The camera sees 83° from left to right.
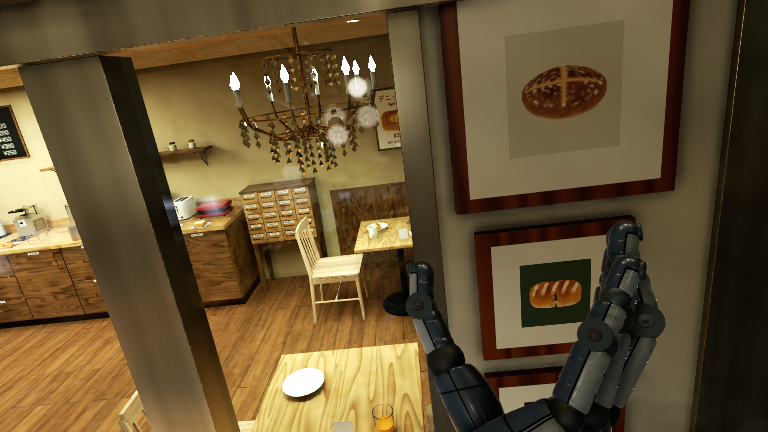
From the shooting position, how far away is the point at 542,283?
773 mm

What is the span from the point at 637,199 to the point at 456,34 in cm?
41.7

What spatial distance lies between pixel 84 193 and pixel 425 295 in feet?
2.45

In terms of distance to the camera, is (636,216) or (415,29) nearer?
(415,29)

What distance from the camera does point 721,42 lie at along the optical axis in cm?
65.9

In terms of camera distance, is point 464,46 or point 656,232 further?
point 656,232

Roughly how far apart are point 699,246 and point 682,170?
0.15 metres

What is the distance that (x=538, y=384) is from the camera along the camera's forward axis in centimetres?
84.1

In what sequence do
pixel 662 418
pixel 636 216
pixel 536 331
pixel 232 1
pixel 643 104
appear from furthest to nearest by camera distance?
pixel 662 418 → pixel 536 331 → pixel 636 216 → pixel 643 104 → pixel 232 1

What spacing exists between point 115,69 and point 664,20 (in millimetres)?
867

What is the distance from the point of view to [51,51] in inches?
25.91

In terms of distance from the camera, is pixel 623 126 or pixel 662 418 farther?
pixel 662 418

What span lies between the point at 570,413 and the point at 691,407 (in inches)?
37.04

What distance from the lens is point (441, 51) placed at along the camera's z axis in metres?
0.67

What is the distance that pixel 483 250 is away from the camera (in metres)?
0.76

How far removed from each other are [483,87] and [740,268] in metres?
0.56

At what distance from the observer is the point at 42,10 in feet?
2.10

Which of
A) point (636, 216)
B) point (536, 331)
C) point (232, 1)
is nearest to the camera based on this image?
point (232, 1)

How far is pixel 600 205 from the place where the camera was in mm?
745

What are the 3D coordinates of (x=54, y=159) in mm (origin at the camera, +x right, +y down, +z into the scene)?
(-566, -97, 742)

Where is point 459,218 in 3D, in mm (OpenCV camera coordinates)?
(133, 4, 759)

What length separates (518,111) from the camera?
2.232ft

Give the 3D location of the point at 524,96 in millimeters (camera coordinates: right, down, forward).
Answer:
(219, -186, 673)
